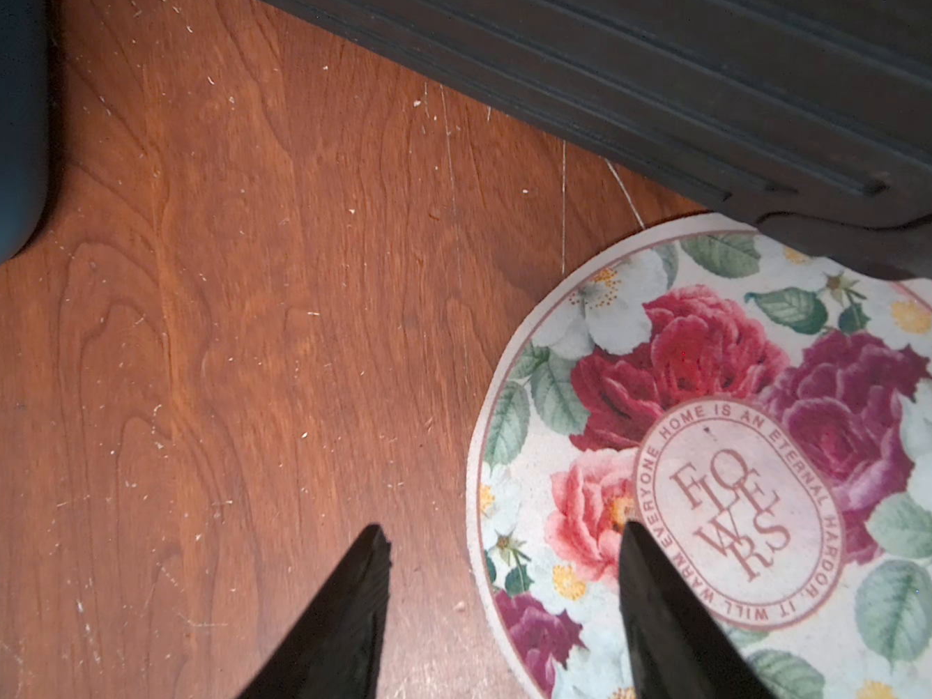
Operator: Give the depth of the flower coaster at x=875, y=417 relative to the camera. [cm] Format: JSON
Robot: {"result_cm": 14.9}
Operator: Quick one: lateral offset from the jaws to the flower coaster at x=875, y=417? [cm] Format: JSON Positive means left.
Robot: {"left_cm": -11.6}
